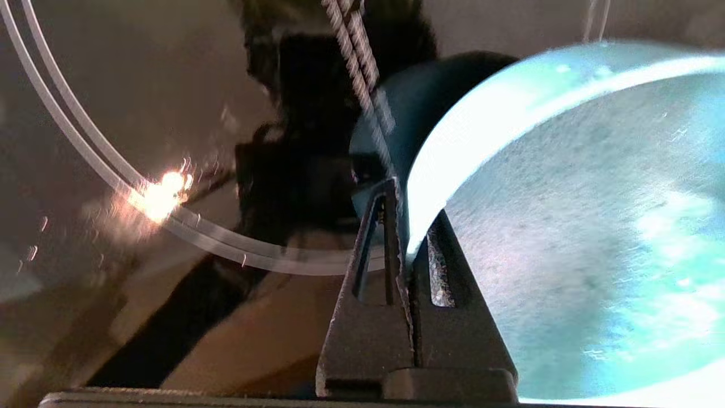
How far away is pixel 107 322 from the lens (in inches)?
6.09

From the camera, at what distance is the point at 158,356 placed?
158 mm

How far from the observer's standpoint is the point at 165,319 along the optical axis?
0.16 m
